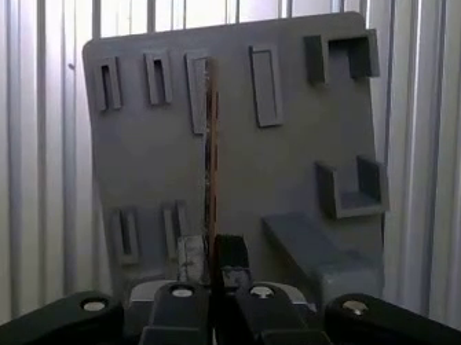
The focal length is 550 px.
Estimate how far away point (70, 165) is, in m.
0.40
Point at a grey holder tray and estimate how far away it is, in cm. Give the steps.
Position in the image: (304, 186)
Opposite edges: (96, 182), (374, 154)
Apparent span = √((374 - 96)² + (182 - 154)²) = 279 px
Real span ≈ 20.7 cm
Distance from the camera = focal length × real span / apparent span = 550 × 20.7 / 279 = 40.8 cm
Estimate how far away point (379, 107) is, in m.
0.41
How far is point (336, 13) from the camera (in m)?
0.40
